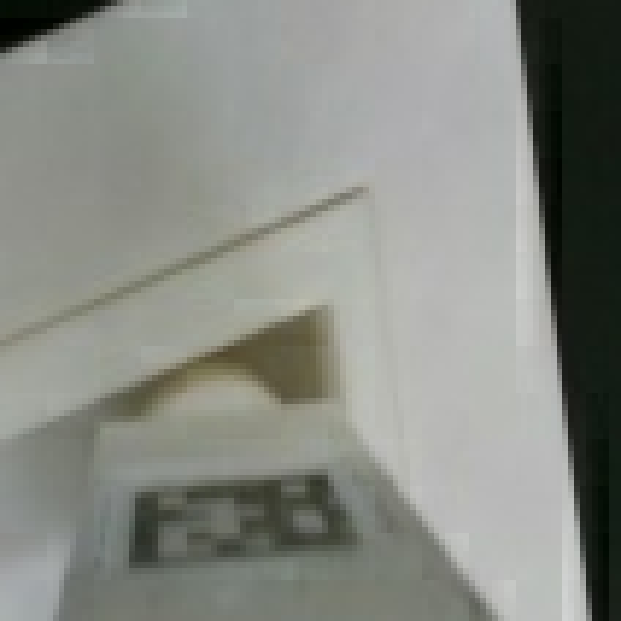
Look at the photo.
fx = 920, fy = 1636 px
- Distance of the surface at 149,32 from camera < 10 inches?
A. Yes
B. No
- A
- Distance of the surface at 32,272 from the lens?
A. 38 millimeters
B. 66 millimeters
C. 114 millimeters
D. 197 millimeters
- C
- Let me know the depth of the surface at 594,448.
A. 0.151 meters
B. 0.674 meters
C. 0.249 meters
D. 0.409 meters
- A
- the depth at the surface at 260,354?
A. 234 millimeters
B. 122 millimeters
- B
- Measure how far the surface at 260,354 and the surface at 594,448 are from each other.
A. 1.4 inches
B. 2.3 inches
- B
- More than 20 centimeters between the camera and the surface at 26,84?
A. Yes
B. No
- B
